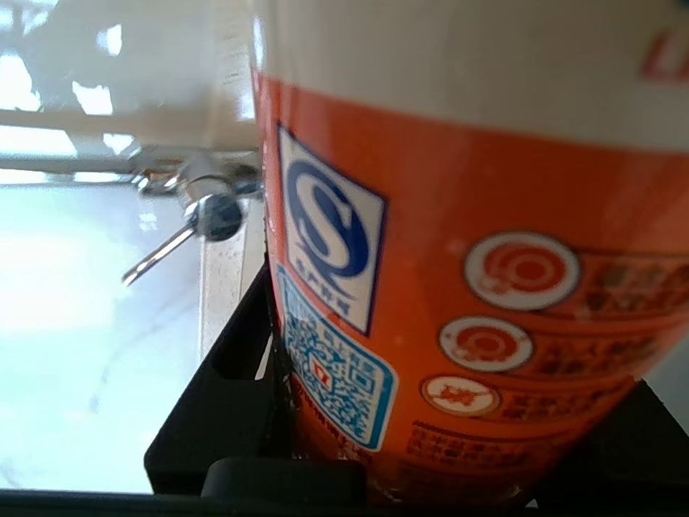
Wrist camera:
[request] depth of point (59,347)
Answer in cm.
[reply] 54.1 centimetres.
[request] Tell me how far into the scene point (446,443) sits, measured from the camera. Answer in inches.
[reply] 2.5 inches.
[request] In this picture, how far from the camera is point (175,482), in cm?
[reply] 6.5 centimetres.
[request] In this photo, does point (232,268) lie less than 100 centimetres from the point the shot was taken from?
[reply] Yes.
